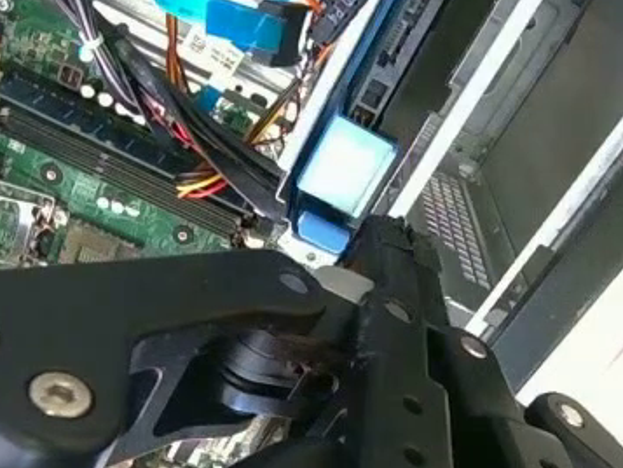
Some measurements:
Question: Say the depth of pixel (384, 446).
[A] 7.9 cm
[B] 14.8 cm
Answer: A

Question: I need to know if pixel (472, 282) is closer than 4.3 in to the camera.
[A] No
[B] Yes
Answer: A

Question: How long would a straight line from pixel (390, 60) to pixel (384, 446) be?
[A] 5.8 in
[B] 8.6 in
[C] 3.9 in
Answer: A

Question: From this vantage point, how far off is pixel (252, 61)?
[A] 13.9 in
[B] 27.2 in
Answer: A

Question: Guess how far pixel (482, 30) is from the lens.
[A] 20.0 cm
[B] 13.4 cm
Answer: A

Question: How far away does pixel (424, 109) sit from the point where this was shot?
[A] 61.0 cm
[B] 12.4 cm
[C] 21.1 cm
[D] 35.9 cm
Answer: C

